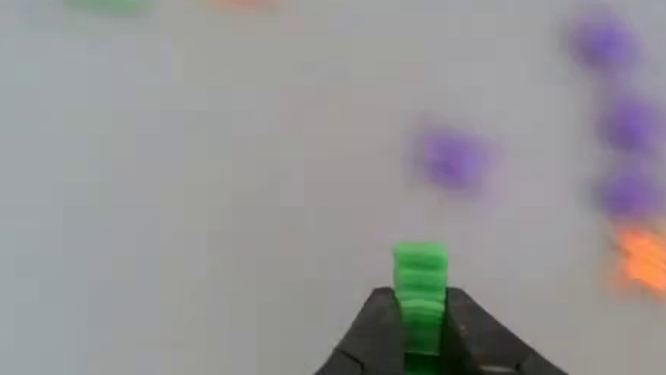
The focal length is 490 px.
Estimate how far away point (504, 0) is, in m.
0.186
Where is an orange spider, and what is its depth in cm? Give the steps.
Position in the image: (654, 253)
Edge pixels: (651, 229), (651, 291)
Apparent span = 291 − 229 = 62 px
Physical span ≈ 2.2 cm
Distance = focal length × physical span ÷ apparent span = 490 × 2.2 ÷ 62 = 17.4 cm
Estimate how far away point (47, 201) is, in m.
0.179
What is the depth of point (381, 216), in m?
0.179
